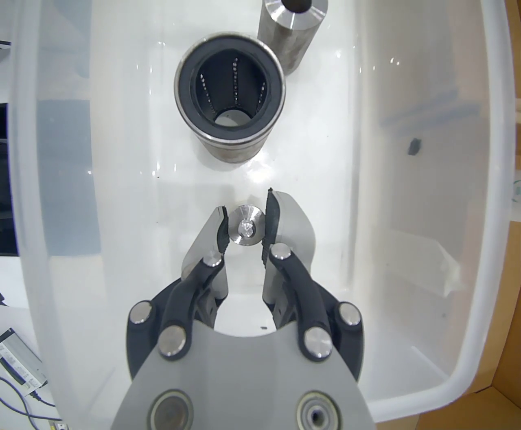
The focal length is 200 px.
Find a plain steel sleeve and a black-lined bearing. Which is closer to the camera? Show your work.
Plain steel sleeve: at (293, 29), depth ≈ 10.4 cm
Black-lined bearing: at (229, 102), depth ≈ 13.4 cm
Depths: 10.4 < 13.4
Closer: plain steel sleeve
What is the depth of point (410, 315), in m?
0.119
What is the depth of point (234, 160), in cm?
14.2
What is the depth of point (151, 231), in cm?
16.1
